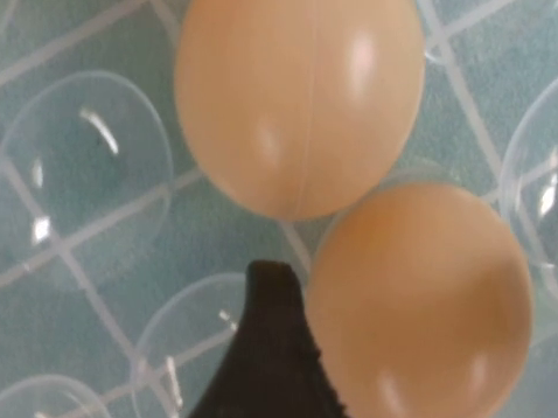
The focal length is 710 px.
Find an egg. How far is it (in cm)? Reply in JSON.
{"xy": [300, 68], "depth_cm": 11.1}
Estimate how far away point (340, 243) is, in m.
0.140
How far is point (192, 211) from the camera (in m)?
0.160
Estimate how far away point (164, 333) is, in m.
0.167
